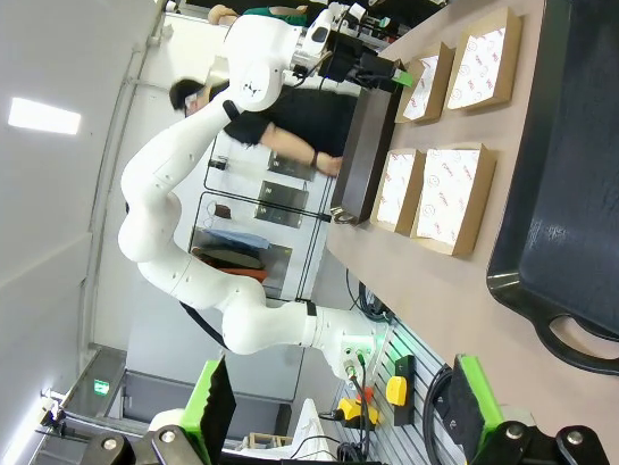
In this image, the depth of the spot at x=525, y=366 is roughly 0.34 meters.
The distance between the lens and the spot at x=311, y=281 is 4.54 meters.
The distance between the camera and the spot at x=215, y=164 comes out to 4.28 meters.
